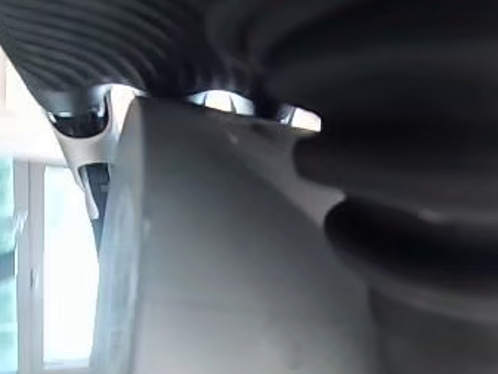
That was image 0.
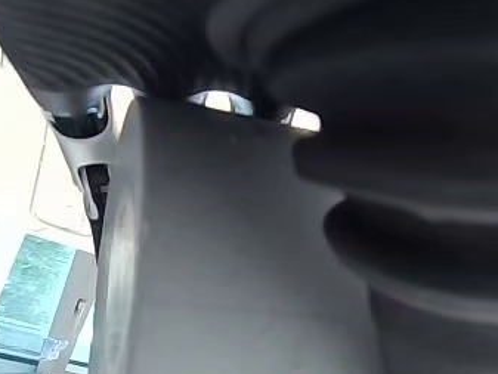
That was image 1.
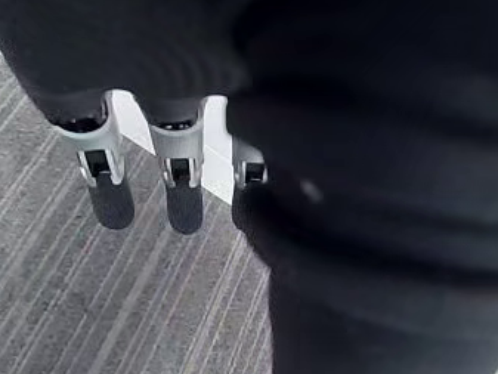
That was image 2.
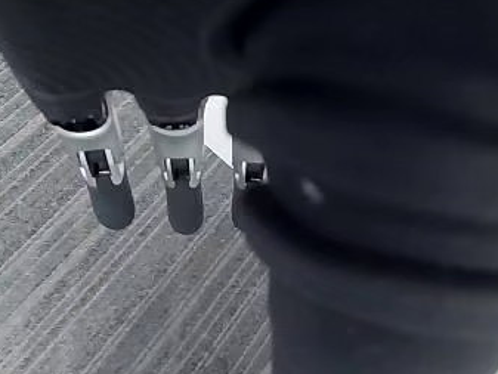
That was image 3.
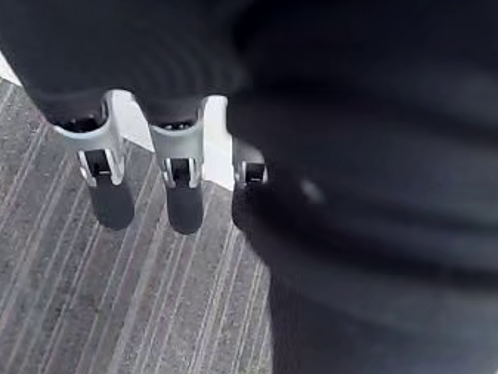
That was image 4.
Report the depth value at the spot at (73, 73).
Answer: 9.1 cm
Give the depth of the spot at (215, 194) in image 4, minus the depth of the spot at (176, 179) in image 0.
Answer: 62.7 cm
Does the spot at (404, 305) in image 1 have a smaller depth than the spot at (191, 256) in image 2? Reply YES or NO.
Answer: YES
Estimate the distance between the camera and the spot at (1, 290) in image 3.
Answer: 53.5 cm
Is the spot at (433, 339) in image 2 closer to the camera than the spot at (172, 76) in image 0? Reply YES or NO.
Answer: YES
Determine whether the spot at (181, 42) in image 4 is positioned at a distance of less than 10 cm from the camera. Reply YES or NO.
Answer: YES
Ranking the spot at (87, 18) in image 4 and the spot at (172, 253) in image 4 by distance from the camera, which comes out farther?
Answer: the spot at (172, 253) in image 4
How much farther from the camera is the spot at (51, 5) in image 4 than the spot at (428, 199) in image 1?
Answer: 2.2 cm
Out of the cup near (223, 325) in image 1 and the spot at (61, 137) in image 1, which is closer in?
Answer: the cup near (223, 325) in image 1
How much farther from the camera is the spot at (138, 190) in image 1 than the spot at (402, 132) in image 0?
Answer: 2.6 cm
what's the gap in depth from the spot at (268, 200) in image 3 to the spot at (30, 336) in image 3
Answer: 45.1 cm
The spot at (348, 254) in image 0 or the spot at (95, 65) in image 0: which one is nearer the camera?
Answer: the spot at (348, 254) in image 0
